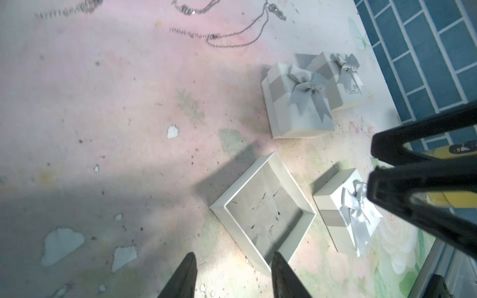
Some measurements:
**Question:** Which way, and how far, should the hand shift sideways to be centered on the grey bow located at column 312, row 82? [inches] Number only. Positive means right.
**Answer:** +3.5

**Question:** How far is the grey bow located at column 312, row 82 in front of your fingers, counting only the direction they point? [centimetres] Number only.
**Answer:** 14.2

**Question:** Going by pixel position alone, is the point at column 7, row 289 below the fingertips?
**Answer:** yes

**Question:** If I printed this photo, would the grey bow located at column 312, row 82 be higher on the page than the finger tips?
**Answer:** yes

